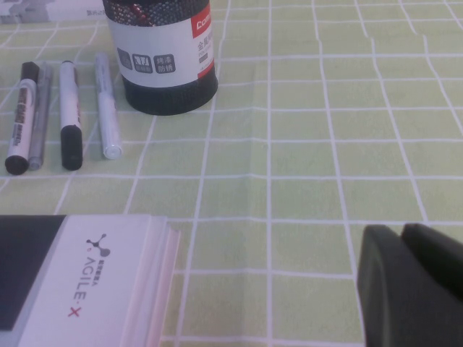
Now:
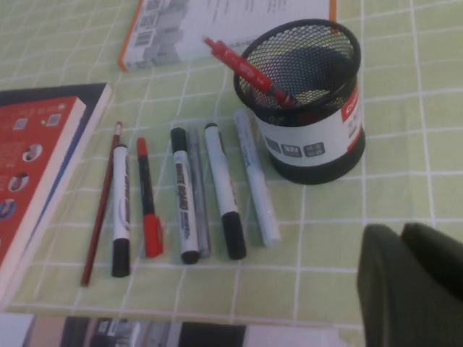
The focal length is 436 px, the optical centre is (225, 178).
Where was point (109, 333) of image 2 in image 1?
out of view
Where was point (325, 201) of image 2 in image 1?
[173, 127]
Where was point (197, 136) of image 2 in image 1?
[52, 74]
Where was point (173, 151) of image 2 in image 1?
[21, 80]
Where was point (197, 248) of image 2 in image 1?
[26, 156]
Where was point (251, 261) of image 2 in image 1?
[86, 171]
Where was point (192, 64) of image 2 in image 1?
[61, 25]
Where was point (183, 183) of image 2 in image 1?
[24, 103]
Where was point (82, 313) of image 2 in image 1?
out of view
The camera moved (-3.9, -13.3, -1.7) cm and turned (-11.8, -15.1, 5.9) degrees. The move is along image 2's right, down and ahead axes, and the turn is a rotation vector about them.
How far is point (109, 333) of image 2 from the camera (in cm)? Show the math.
Match in image 1: out of view, so can't triangulate
Depth by eye ≈ 34.0 cm
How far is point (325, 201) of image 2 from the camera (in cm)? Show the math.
Match in image 1: (173, 127)
Lens distortion: small
With the camera's turn undone = (173, 127) rotated by (11.8, 15.1, -5.9) degrees = (279, 32)
Parallax in y = 32 − 201 = -169 px
Pixels from centre = 32 − 178 = -146 px
Depth = (focal length × move down − pixels from centre × move ahead) ÷ parallax = (436 × (-13.3) − (-146) × (-1.7)) ÷ (-169) = (-5798.8 − 248.2) ÷ (-169) = -6047 ÷ (-169) = 35.8 cm
